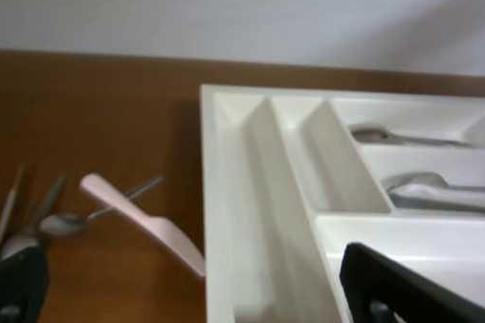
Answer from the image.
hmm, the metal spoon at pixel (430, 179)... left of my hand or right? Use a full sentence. To bring the tool in line with the metal spoon at pixel (430, 179), nudge it right.
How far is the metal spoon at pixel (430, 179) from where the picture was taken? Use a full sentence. The distance from the camera to the metal spoon at pixel (430, 179) is 376 mm.
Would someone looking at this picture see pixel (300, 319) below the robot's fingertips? Yes.
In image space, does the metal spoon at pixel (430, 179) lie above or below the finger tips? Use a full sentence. In the camera image, the metal spoon at pixel (430, 179) is above the finger tips.
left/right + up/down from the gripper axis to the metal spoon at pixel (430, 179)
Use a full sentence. The alignment correction needed for the metal spoon at pixel (430, 179) in the gripper's own frame is 286 mm right and 124 mm down.
